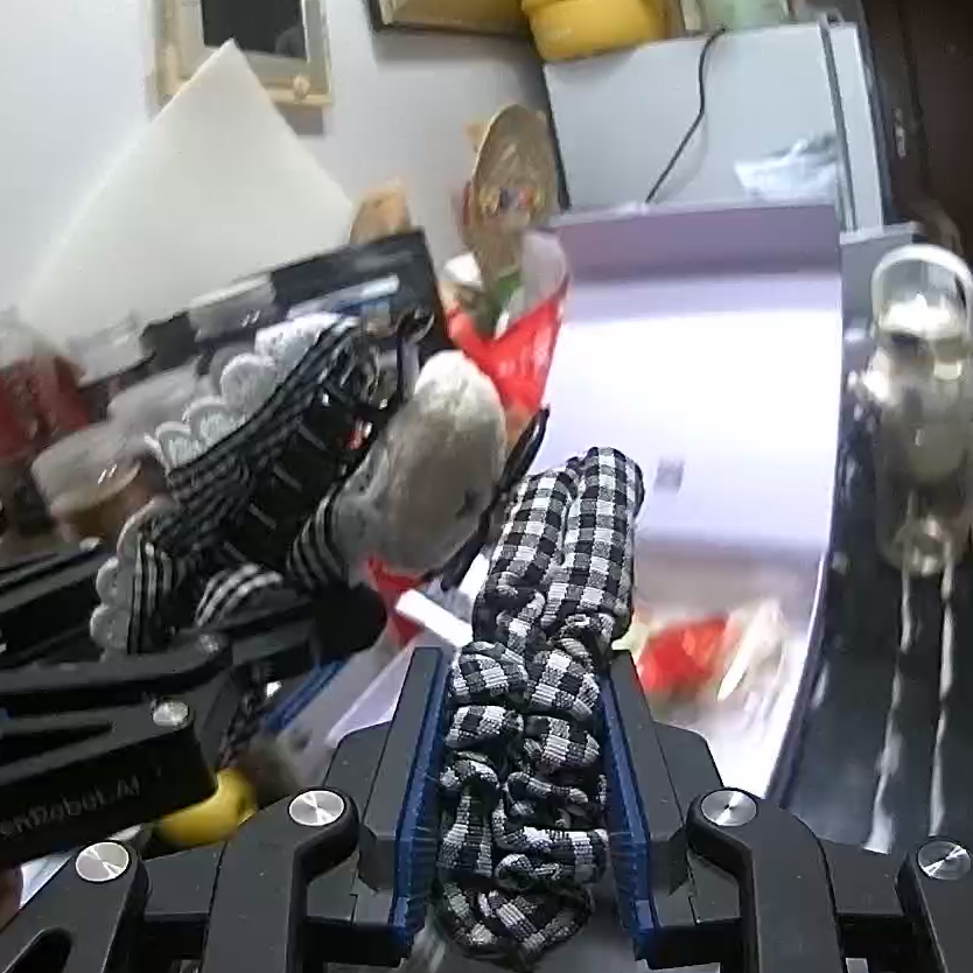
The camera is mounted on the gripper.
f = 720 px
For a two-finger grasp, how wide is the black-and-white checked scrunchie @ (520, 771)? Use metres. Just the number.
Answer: 0.024
